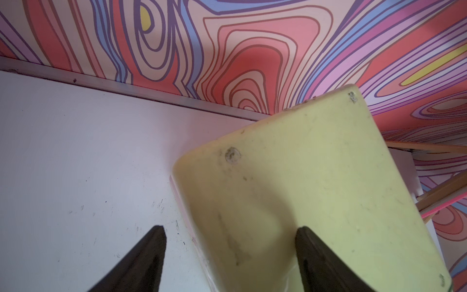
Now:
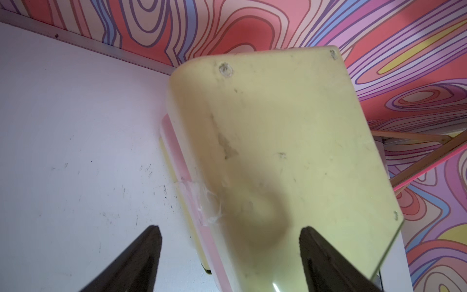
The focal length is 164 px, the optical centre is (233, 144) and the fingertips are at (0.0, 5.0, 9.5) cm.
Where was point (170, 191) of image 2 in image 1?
[182, 227]
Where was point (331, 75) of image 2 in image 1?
[352, 123]
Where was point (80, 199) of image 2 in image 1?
[95, 242]
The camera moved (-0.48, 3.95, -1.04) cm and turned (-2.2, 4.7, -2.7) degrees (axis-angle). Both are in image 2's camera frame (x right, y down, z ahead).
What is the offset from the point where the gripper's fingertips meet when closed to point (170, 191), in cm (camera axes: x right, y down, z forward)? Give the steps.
In image 1: (182, 227)
Lens distortion: small, but non-square pixels can throw off triangulation
Depth ≈ 28.6 cm
Right of the camera ≈ -11.0 cm
Down from the camera ≈ 7.8 cm
From the fingertips = (right, down, depth) − fingertips = (-11.0, 7.8, 28.6) − (0.0, 5.0, 9.5) = (-11.0, 2.8, 19.1) cm
Between the fingers? no
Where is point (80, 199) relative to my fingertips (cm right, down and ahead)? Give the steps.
In image 1: (95, 242)
Lens distortion: small, but non-square pixels can throw off triangulation
Depth ≈ 23.3 cm
Right of the camera ≈ -21.9 cm
Down from the camera ≈ 7.4 cm
From the fingertips = (right, down, depth) − fingertips = (-21.9, 7.4, 23.3) − (0.0, 5.0, 9.5) = (-21.9, 2.4, 13.8) cm
Between the fingers? no
